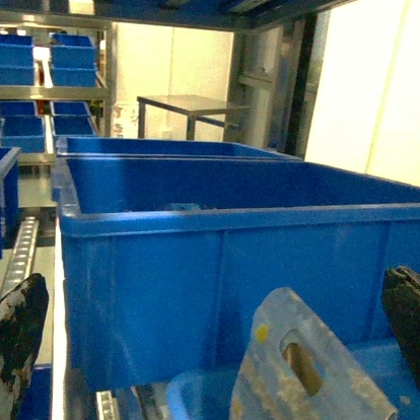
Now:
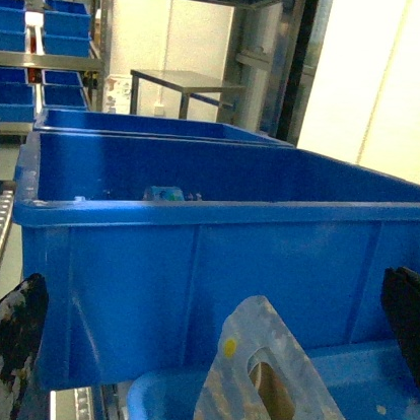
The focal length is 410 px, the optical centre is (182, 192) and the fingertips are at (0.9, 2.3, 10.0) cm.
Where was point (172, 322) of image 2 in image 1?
[204, 323]
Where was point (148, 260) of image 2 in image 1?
[181, 265]
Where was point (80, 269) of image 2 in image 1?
[121, 275]
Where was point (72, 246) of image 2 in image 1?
[113, 253]
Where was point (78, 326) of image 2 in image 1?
[119, 330]
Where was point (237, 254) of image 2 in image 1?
[260, 256]
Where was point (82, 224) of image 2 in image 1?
[122, 233]
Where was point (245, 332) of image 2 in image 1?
[274, 318]
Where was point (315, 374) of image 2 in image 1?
[339, 344]
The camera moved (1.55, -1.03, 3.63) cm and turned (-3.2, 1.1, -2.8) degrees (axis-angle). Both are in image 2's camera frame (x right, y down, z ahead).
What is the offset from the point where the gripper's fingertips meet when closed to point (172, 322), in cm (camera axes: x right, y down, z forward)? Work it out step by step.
Match in image 1: (204, 323)
Lens distortion: small
With the camera's turn undone = (204, 323) rotated by (3.2, -1.1, 2.8) degrees = (190, 299)
Disparity in y = 299 - 322 = -23 px
Pixels from centre = 299 - 192 = 107 px
Depth = (focal length · move down - pixels from centre · move ahead) / disparity = (410 · (-1.03) - 107 · 3.63) / (-23) = (-422.3 - 388.41) / (-23) = -810.71 / (-23) = 35.2 cm
Right of the camera = (x - centre x) · depth / focal length = (172 - 182) · 35.2 / 410 = -0.9 cm
Down from the camera = (y - centre y) · depth / focal length = (322 - 192) · 35.2 / 410 = 11.2 cm
From the fingertips = (right, down, depth) - fingertips = (-0.9, 11.2, 35.2) - (0.9, 2.3, 10.0) = (-1.8, 8.9, 25.2) cm
Between the fingers? no
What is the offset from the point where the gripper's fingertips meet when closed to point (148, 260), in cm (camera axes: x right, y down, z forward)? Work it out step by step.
Match in image 1: (181, 265)
Lens distortion: small
With the camera's turn undone = (181, 265) rotated by (3.2, -1.1, 2.8) degrees = (170, 241)
Disparity in x = 170 - 148 = 22 px
Pixels from centre = 170 - 182 = -12 px
Depth = (focal length · move right - pixels from centre · move ahead) / disparity = (410 · 1.55 - (-12) · 3.63) / 22 = (635.5 - (-43.56)) / 22 = 679.06 / 22 = 30.9 cm
Right of the camera = (x - centre x) · depth / focal length = (148 - 182) · 30.9 / 410 = -2.6 cm
Down from the camera = (y - centre y) · depth / focal length = (260 - 192) · 30.9 / 410 = 5.1 cm
From the fingertips = (right, down, depth) - fingertips = (-2.6, 5.1, 30.9) - (0.9, 2.3, 10.0) = (-3.5, 2.8, 20.9) cm
Between the fingers? no
